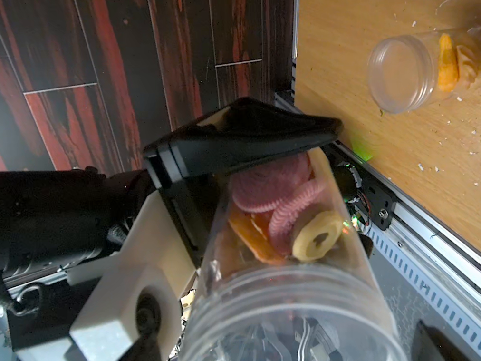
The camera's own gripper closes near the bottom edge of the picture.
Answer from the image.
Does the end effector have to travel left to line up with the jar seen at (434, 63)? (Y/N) N.
